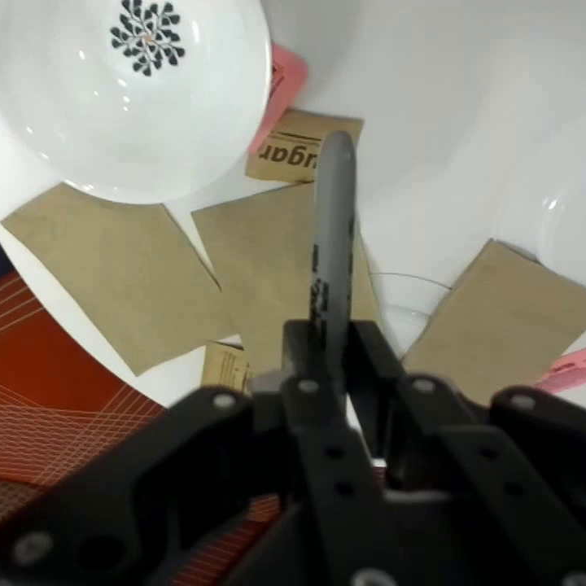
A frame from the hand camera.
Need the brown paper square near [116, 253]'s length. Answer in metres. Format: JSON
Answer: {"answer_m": 0.163}
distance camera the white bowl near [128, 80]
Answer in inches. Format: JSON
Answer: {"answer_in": 14.1}
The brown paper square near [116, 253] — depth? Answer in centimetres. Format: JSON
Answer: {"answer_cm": 43.3}
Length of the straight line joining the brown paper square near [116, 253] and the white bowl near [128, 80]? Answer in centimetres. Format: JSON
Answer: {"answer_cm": 12.6}
